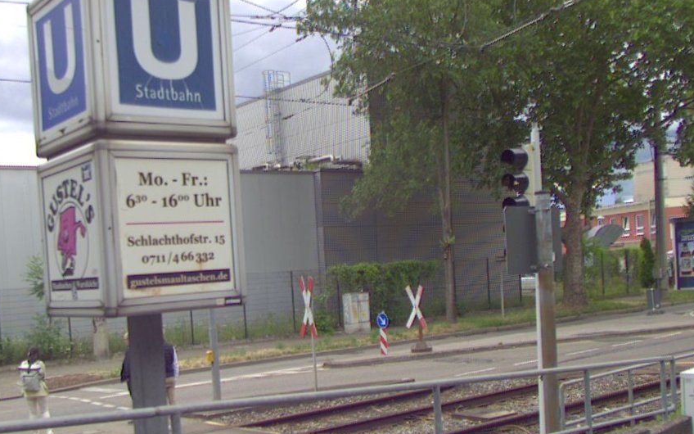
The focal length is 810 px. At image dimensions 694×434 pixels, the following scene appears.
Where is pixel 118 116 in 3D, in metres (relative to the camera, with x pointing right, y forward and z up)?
(-1.02, 3.57, 0.44)

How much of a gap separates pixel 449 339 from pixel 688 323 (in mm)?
7164

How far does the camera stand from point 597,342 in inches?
941

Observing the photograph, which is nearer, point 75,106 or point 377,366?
point 75,106

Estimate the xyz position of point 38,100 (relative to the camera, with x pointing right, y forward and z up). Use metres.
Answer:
(-1.59, 4.08, 0.59)

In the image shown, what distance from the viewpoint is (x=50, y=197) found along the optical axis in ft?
13.1

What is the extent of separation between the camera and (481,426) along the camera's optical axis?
13.3 metres

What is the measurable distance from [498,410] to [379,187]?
20856 mm

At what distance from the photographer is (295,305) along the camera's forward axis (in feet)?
124

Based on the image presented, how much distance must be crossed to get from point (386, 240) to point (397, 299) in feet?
15.4

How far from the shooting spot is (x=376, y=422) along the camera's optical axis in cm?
1409

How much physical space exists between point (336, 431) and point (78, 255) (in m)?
9.64

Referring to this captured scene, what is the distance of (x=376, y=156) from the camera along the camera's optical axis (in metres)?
41.4

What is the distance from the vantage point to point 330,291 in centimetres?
3855

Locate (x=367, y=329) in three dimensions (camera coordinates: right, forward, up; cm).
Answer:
(81, 3398, -446)

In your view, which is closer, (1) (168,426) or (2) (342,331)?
(1) (168,426)

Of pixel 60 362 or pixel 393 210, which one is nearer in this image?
pixel 60 362

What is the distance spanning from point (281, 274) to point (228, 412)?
22.7 m

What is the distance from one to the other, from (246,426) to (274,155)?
34.3 m

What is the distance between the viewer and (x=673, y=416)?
7.42m

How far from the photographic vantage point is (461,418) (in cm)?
1429

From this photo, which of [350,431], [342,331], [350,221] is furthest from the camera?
[350,221]

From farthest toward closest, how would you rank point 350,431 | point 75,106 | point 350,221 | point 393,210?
point 350,221 > point 393,210 > point 350,431 > point 75,106
